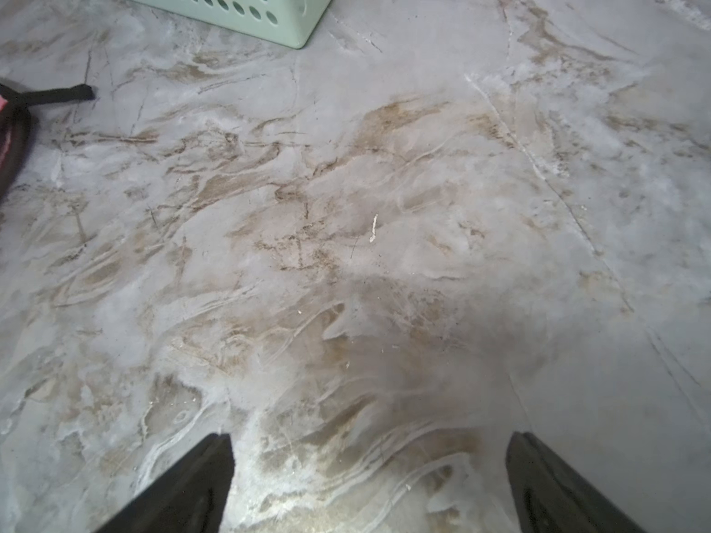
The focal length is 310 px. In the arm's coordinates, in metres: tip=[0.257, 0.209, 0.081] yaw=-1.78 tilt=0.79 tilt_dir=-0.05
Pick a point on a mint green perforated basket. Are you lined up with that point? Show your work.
Mint green perforated basket: at (282, 21)
Going straight down, the gripper lands at: (394, 421)
Offset right in the picture ~ -0.071 m
Offset up in the picture ~ 0.236 m
Picture right, in the arm's axes = (cos(yaw), sin(yaw)) = (cos(-1.78), sin(-1.78)) = (-0.208, -0.978)
Picture up, in the arm's axes = (-sin(yaw), cos(yaw)) = (0.978, -0.208)
Move = offset right * picture right + offset up * picture up = -0.071 * (-0.208, -0.978) + 0.236 * (0.978, -0.208) = (0.246, 0.020) m
Goal = tip + move = (0.257, 0.209) + (0.246, 0.020) = (0.503, 0.229) m
Distance to move = sqrt(0.246**2 + 0.020**2) = 0.247 m
Lined up (within 0.02 m)? 0.247 >= 0.02, so no
